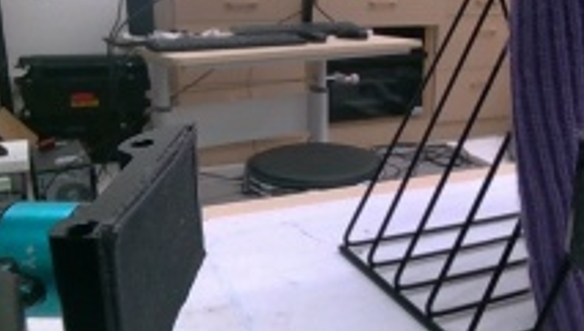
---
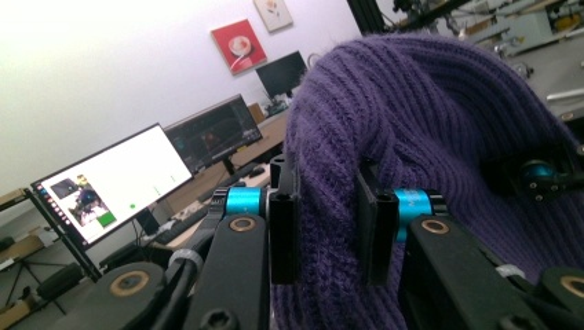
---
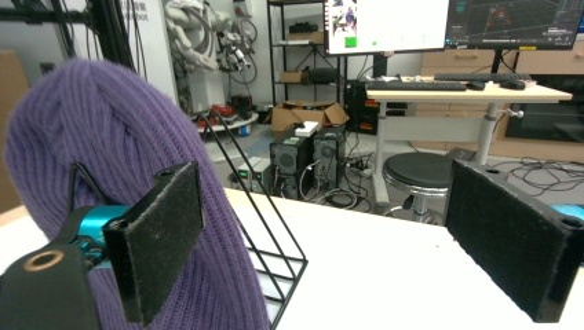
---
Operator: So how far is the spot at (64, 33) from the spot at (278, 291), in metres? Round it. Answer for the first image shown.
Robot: 2.9 m.
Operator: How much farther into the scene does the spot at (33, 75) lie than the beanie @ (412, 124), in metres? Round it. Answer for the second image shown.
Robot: 2.3 m.
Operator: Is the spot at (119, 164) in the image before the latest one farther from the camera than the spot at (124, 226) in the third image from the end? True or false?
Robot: True.
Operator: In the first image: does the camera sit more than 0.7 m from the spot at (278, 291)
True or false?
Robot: False.
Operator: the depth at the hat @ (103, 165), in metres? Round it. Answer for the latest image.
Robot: 0.2 m.
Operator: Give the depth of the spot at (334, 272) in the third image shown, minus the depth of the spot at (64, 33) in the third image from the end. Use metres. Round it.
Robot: -2.6 m.
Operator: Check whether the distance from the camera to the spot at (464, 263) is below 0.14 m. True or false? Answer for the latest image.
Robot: False.
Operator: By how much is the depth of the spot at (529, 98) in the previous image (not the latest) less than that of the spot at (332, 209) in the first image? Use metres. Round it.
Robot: 0.3 m.
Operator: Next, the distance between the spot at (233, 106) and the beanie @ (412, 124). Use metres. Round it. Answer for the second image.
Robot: 1.9 m.
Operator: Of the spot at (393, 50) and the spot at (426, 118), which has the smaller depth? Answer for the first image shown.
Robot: The spot at (393, 50).
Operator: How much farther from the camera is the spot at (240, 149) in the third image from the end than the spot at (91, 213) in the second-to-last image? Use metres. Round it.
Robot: 1.0 m.
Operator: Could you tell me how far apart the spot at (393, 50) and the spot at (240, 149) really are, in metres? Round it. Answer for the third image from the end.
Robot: 0.8 m.
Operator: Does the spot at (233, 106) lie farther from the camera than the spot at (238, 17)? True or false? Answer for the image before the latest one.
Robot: False.
